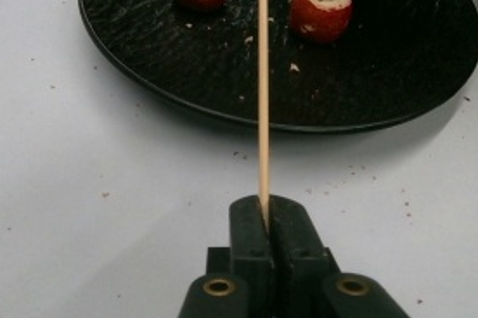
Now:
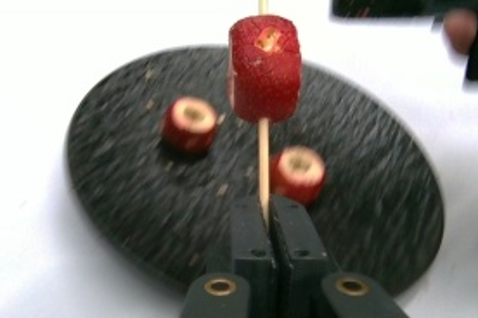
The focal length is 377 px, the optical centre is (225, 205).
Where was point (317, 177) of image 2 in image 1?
[346, 3]
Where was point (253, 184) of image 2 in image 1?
[278, 29]
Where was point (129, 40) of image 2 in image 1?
out of view
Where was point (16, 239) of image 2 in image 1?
[58, 117]
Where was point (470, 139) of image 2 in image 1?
out of view
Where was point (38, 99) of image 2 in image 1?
out of view
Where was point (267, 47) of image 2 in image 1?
out of view
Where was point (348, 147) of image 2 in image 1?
out of view
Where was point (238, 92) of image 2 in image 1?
out of view
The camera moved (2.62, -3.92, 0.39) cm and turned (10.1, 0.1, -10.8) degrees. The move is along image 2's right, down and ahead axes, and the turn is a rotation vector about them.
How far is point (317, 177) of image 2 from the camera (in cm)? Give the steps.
In image 1: (346, 3)
Lens distortion: small
With the camera's turn undone = (346, 3) rotated by (-10.1, -0.1, 10.8) degrees = (364, 105)
Disparity in y = 105 - 177 = -72 px
Pixels from centre = 105 - 205 = -100 px
Depth = (focal length * move down - pixels from centre * move ahead) / disparity = (377 * (-3.92) - (-100) * 0.39) / (-72) = (-1477.84 - (-39)) / (-72) = -1438.84 / (-72) = 20.0 cm
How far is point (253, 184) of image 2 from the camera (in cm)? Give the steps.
In image 1: (278, 29)
Lens distortion: small
With the camera's turn undone = (278, 29) rotated by (-10.1, -0.1, 10.8) degrees = (298, 116)
Disparity in y = 116 - 184 = -68 px
Pixels from centre = 116 - 205 = -89 px
Depth = (focal length * move down - pixels from centre * move ahead) / disparity = (377 * (-3.92) - (-89) * 0.39) / (-68) = (-1477.84 - (-34.71)) / (-68) = -1443.13 / (-68) = 21.2 cm
